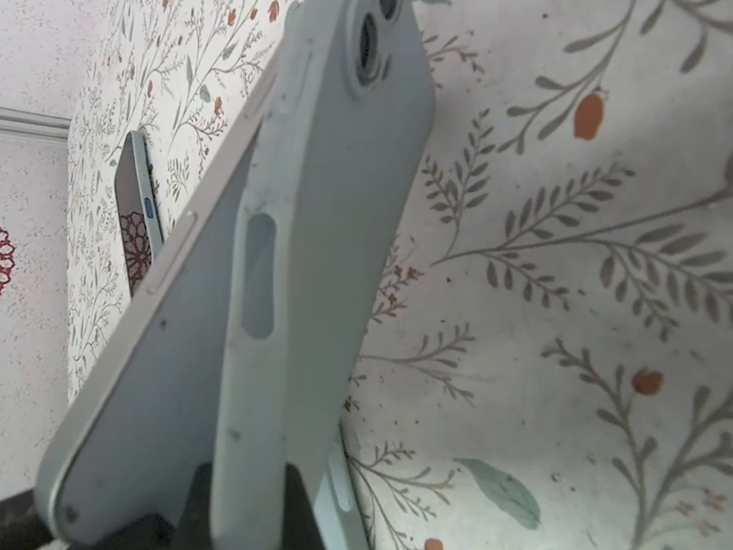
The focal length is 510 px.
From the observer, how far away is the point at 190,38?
351 millimetres

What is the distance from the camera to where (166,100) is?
1.296 ft

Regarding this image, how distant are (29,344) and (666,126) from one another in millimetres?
860

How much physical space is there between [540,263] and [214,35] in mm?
266

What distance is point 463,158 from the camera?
0.171 m

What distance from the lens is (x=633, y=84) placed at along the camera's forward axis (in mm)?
135

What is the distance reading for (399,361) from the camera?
19.4cm

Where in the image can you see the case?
[321,202]

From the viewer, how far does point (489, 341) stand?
16.6 cm

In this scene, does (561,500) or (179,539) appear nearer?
(179,539)

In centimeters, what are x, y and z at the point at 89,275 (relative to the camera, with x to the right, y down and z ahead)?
(-35.8, 0.3, 60.3)

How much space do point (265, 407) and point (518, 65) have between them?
4.90 inches

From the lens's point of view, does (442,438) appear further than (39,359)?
No

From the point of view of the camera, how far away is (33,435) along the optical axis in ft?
2.321

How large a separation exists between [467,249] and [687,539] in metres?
0.079

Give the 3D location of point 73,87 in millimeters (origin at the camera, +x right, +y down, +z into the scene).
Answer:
(-500, -300, 761)

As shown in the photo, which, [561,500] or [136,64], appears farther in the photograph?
[136,64]

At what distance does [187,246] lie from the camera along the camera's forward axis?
0.099m
